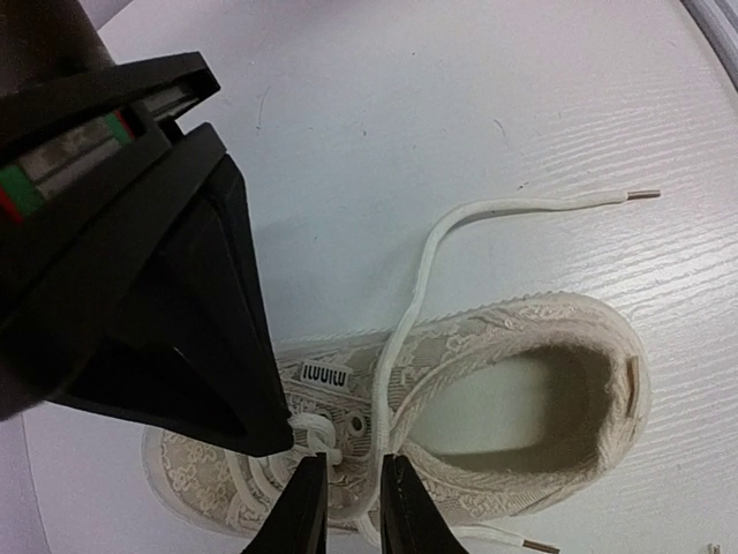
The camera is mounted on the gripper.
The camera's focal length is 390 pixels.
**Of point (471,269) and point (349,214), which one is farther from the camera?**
Point (349,214) sits farther back.

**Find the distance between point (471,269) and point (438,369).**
3.1 inches or so.

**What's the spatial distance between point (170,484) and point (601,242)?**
They're about 9.4 inches apart.

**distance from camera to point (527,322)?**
About 4.3 inches.

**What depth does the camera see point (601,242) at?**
6.1 inches or so.

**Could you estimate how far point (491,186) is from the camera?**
Point (491,186) sits about 7.1 inches away.

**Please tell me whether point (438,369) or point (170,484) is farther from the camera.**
The more distant is point (170,484).

